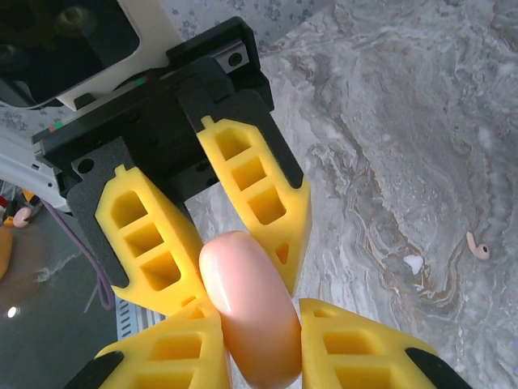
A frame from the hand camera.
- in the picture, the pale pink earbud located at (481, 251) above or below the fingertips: Above.
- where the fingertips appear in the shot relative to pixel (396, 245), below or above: Below.
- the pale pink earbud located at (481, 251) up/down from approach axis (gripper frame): Down by 0.116 m.
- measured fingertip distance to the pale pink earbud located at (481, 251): 0.318 m.
